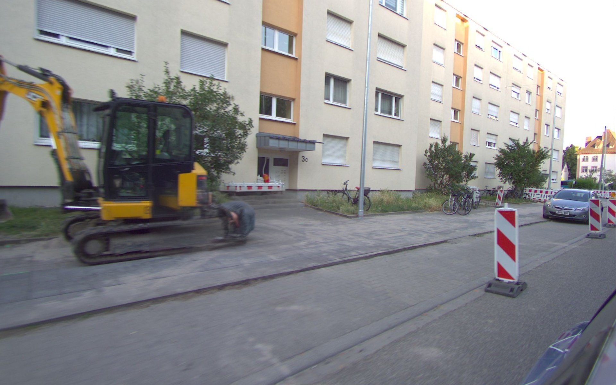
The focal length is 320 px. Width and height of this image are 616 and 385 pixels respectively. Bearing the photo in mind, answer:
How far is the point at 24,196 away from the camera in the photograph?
8782mm

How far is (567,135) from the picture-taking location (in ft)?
141

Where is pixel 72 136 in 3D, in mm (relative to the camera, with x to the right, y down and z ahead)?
(-4140, -907, 5694)

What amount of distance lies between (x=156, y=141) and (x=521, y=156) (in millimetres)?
28956

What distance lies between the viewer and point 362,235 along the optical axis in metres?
8.20

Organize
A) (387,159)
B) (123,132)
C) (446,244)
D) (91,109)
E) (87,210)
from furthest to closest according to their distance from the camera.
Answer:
(387,159)
(446,244)
(87,210)
(123,132)
(91,109)

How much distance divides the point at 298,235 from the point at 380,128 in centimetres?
1102

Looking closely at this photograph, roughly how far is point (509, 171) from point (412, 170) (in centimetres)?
1295

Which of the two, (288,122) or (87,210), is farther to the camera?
(288,122)

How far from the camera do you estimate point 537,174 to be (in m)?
26.8

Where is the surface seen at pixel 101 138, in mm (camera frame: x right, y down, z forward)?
(-3127, -755, 4925)

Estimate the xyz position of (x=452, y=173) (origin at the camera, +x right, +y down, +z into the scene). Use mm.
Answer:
(10760, -1046, 23125)

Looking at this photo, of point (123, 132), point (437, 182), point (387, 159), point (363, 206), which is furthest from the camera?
point (437, 182)

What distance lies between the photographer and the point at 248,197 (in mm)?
6271

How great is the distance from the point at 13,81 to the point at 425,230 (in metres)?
10.2

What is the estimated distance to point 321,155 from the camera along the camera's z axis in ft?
48.4

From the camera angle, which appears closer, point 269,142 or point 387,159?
point 269,142

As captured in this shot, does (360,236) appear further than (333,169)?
No

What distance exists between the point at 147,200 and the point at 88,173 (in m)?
1.34

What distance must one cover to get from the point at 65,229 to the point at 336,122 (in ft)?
38.4

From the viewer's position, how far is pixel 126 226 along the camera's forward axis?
513cm

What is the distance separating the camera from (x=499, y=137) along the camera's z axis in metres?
31.4

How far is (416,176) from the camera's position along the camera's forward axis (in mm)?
23565
